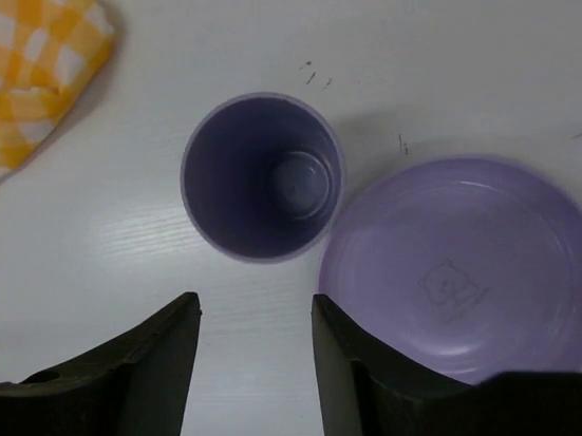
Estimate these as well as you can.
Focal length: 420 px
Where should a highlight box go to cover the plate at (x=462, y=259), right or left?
Right
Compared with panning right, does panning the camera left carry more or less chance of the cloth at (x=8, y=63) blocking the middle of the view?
More
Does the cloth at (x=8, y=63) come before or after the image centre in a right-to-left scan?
After
